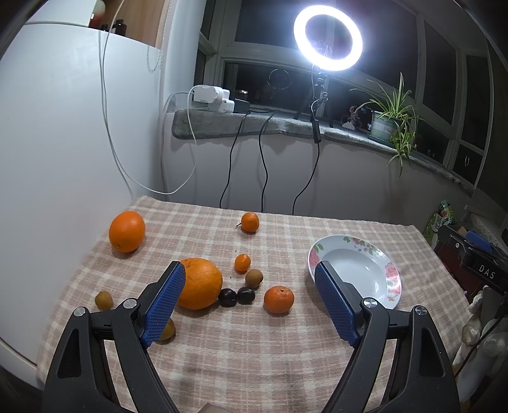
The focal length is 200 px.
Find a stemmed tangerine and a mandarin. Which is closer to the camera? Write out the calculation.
Stemmed tangerine: pixel (249, 222), depth: about 36.2 cm
Mandarin: pixel (278, 299), depth: about 22.2 cm
Comparison: 22.2 < 36.2
Closer to the camera: mandarin
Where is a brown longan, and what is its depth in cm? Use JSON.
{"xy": [254, 278], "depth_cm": 26.2}
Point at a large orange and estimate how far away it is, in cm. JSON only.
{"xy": [201, 287], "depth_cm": 20.4}
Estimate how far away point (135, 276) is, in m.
0.25
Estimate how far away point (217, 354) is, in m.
0.17
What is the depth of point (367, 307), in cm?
6.5
